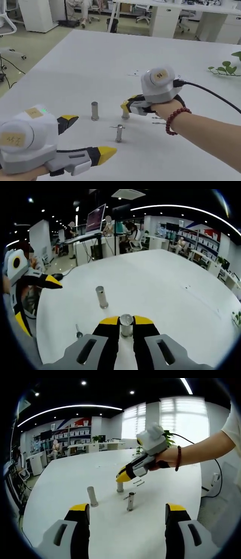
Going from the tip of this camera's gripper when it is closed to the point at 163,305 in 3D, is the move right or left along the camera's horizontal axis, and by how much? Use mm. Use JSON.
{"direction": "right", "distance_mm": 111}

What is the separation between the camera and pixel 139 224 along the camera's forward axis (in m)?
4.827

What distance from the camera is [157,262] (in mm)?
471

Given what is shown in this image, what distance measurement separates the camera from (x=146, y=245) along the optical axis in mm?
3307

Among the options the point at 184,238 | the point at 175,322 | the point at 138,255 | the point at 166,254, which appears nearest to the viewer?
the point at 175,322

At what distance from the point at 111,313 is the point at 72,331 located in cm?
11.6

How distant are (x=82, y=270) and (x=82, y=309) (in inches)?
10.09

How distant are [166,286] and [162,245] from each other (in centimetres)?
358.9

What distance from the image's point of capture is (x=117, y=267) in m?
0.405

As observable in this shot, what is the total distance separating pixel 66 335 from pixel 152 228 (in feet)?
20.366

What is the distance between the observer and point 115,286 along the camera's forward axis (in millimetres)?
280

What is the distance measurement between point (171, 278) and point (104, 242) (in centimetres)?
190.0

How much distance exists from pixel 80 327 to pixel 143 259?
505 mm

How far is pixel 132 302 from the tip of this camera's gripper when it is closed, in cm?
10.2

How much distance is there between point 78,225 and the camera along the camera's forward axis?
3.530m

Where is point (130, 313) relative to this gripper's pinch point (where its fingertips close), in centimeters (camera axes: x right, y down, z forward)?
(1.0, 2.1, 6.9)

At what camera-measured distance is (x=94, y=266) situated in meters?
0.419

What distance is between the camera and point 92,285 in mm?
286

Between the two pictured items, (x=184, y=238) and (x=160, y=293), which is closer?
(x=160, y=293)

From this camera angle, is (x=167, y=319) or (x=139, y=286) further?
(x=139, y=286)

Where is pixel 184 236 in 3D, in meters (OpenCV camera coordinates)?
(3.521, -2.640, 3.143)

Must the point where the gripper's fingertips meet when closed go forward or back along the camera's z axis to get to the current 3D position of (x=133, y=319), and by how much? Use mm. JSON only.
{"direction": "back", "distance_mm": 20}

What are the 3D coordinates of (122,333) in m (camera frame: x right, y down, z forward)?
(-0.004, 0.104, 0.133)

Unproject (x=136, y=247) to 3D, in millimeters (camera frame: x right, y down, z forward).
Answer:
(351, -975, 2110)

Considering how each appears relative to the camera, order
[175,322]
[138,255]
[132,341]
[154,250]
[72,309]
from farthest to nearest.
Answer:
[154,250] > [138,255] > [72,309] > [175,322] > [132,341]

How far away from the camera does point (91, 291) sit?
25.7cm

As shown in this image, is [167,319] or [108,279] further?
[108,279]
